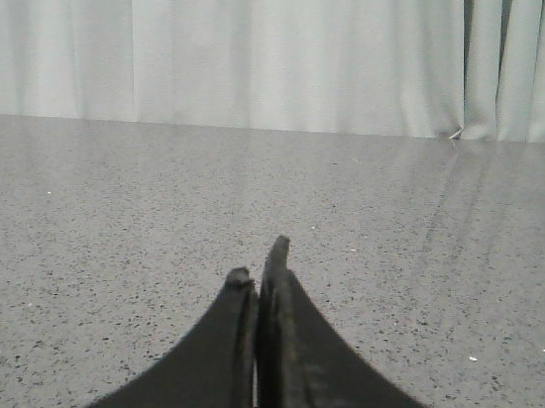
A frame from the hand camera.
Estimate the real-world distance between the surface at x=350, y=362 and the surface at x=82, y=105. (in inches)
It comes to 30.7 inches.

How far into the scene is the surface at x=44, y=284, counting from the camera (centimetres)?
The surface at x=44, y=284 sits about 31.2 centimetres away.

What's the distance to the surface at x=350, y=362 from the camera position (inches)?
Roughly 3.1 inches from the viewpoint.

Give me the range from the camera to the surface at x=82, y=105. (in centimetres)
I'd estimate 76.8 centimetres.

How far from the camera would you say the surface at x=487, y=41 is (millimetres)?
The camera is 731 millimetres from the surface at x=487, y=41.

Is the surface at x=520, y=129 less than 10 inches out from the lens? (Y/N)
N

